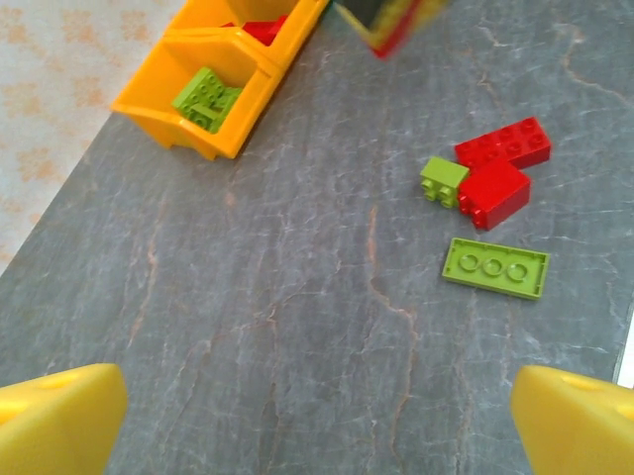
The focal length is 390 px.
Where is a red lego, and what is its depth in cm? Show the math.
Location: (496, 190)
Edge pixels: (477, 170), (509, 215)
Apparent size = √((509 − 477)² + (215 − 170)²) = 55 px
True size ≈ 4.2 cm
Depth = focal length × true size ÷ apparent size = 390 × 4.2 ÷ 55 = 29.8 cm
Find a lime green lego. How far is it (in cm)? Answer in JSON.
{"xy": [496, 267], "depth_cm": 27.6}
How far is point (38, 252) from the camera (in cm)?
54.8
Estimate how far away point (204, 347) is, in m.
0.361
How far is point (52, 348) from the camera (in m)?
0.448
